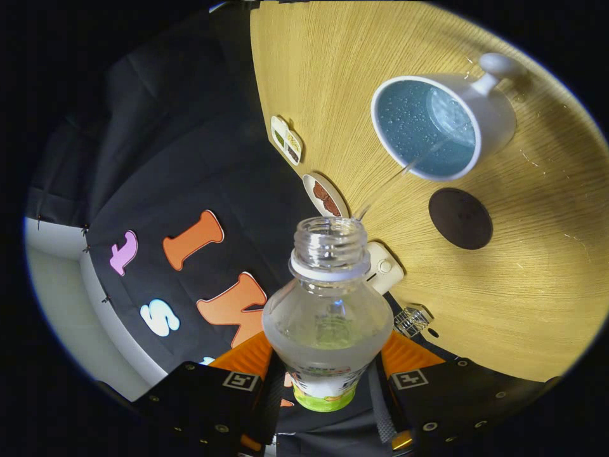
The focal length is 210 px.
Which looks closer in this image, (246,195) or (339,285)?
(339,285)

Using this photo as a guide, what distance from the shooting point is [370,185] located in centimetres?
34.8

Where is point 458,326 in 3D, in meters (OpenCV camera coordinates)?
(0.340, 0.252, 0.318)

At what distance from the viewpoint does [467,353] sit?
0.327 meters

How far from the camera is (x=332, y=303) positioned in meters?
0.083

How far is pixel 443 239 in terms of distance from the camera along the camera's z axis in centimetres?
25.4

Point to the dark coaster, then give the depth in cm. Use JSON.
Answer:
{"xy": [460, 218], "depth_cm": 20.3}

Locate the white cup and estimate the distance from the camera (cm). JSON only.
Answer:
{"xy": [441, 124], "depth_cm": 13.6}

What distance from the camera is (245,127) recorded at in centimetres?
80.2

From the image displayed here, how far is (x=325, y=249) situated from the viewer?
7.8 cm

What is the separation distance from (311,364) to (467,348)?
0.558 m

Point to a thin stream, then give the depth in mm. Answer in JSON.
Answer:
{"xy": [407, 168], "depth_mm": 133}

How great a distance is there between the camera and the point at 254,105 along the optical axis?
82.4 centimetres

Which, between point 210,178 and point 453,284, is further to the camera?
point 210,178

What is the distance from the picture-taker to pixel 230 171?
76.5 cm

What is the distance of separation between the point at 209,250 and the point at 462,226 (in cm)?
74.5

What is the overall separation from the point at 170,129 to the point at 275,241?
0.800 m

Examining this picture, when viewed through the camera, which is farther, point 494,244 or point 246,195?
point 246,195

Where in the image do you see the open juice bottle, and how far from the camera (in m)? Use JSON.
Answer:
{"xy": [327, 317], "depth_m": 0.081}

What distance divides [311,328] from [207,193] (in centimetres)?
80.1

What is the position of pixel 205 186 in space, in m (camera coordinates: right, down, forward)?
(-0.398, -0.192, 0.754)
